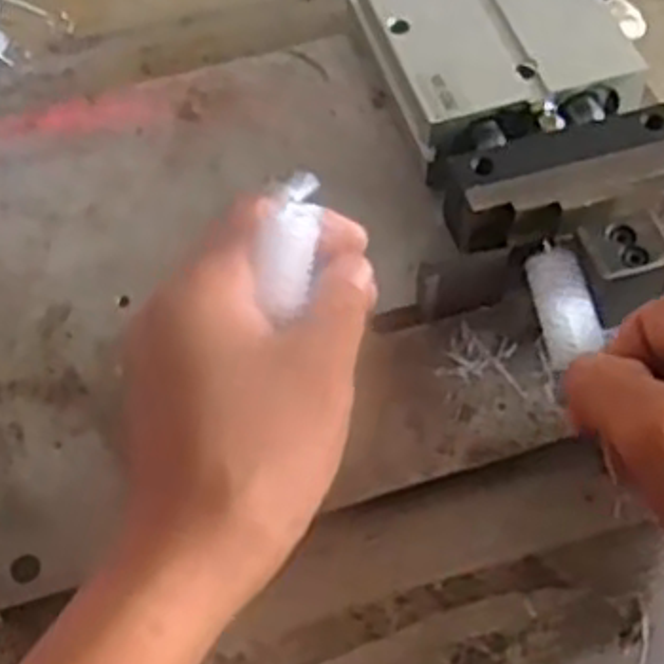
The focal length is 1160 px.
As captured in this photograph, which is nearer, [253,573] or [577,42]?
[253,573]

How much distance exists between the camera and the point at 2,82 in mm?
544

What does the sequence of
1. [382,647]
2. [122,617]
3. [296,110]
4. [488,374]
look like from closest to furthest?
[122,617], [382,647], [488,374], [296,110]

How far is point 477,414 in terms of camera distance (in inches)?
17.07

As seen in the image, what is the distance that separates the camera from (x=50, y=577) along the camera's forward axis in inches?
16.04

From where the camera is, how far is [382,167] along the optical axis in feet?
1.64

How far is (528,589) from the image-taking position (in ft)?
1.35

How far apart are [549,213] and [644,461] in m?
0.13

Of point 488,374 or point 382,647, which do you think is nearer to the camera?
point 382,647

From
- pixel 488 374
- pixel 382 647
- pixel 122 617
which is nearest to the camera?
pixel 122 617

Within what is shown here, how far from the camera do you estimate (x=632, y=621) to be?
0.40 metres

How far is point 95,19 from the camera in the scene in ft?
1.87

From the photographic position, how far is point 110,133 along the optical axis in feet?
1.68

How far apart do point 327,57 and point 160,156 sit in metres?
0.09

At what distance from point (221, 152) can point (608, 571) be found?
237 mm

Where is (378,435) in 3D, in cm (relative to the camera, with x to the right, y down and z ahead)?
(1.7, 3.7, 42.5)

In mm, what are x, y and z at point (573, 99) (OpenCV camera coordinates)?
(101, -97, 479)

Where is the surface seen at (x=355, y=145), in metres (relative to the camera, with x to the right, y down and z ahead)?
(0.010, -0.082, 0.507)

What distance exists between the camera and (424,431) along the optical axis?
1.405ft

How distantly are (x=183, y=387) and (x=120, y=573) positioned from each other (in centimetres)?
5.9

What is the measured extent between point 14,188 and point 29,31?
111 millimetres

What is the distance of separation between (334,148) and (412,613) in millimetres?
206

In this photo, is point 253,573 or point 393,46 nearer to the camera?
point 253,573
